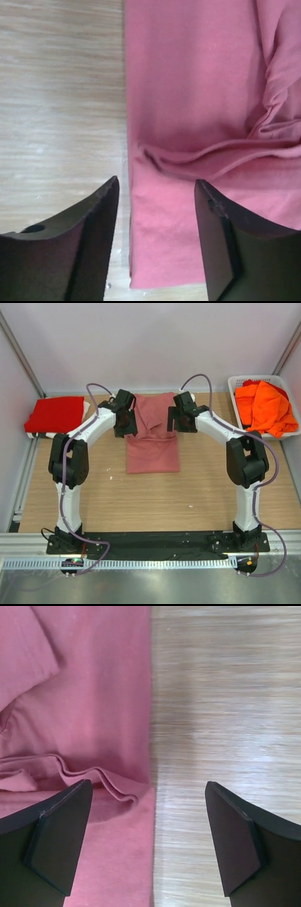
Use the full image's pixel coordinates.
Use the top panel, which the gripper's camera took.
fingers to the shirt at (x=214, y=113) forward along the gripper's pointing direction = 7 cm
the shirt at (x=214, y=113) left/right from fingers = right by 4 cm
